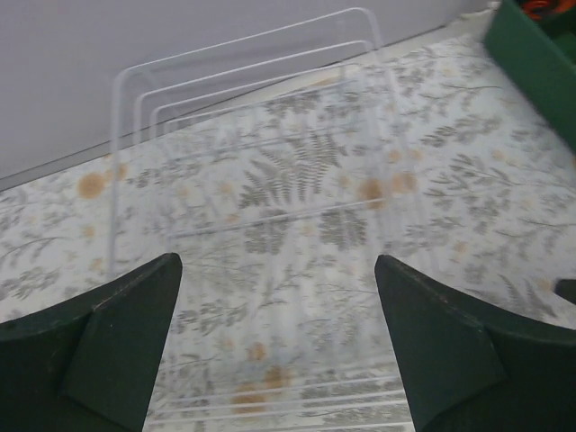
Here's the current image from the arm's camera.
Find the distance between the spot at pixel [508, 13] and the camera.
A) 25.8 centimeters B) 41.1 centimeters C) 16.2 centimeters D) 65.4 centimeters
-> B) 41.1 centimeters
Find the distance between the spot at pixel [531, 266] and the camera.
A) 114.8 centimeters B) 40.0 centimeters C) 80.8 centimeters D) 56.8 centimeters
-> B) 40.0 centimeters
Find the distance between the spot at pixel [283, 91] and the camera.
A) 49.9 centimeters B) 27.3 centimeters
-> A) 49.9 centimeters
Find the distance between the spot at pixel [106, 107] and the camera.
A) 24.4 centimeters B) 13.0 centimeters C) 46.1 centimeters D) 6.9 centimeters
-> C) 46.1 centimeters
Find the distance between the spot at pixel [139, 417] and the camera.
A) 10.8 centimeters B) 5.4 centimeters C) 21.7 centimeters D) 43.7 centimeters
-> A) 10.8 centimeters
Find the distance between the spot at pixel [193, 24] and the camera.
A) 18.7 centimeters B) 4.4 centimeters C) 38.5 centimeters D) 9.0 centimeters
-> C) 38.5 centimeters
